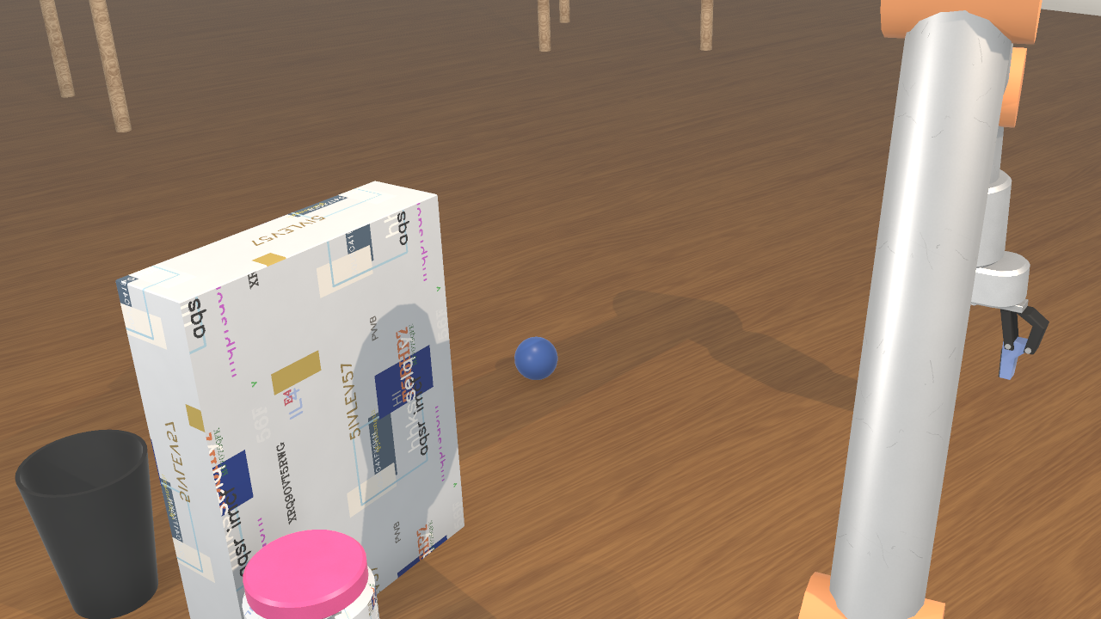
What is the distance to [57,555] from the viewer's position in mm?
733

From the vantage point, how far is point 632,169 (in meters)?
1.677

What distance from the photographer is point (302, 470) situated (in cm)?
68.3

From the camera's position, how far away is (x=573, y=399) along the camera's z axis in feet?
3.362

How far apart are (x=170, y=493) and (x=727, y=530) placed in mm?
412

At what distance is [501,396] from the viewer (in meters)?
1.034

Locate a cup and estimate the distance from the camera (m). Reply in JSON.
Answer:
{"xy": [95, 521], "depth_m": 0.718}

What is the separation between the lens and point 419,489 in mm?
787

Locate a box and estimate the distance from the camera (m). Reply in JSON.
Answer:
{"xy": [301, 389], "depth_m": 0.667}

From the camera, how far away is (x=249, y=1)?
3.429m

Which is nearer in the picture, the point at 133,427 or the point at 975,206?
the point at 975,206

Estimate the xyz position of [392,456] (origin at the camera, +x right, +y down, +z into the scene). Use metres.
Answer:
(-0.111, 0.103, 0.754)

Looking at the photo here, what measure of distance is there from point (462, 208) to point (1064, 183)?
2.858 feet

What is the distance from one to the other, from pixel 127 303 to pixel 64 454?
22.0cm

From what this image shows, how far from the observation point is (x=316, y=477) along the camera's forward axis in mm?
695

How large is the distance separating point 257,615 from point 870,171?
1.273 m

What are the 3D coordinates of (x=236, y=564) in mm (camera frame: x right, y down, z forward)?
(-192, 156, 655)

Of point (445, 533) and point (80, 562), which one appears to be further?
point (445, 533)

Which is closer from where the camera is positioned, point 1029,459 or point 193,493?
point 193,493
